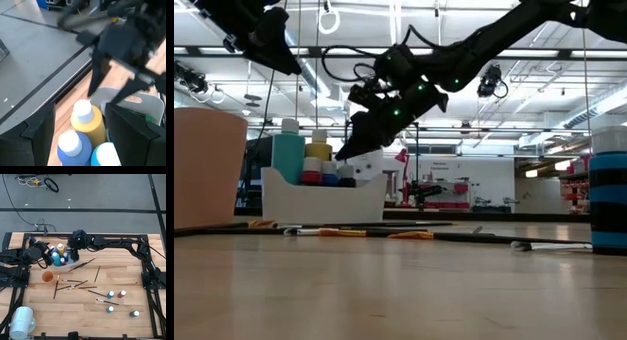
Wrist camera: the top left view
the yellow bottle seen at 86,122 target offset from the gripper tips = 1.8 centimeters right, 7.2 centimeters down, 9.1 centimeters forward.
